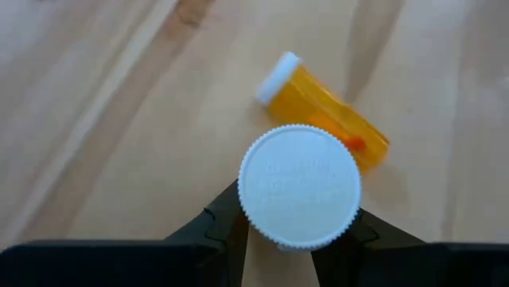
Question: Moving at the same steady speed straight from the camera, which could the gripper reach first, the orange-yellow bottle at 299,100 or the white cap at 299,176?
Answer: the white cap

Question: In a depth visualization where nearer surfaces are drawn brighter, which would appear brighter, the orange-yellow bottle at 299,100 or the white cap at 299,176?
Answer: the white cap

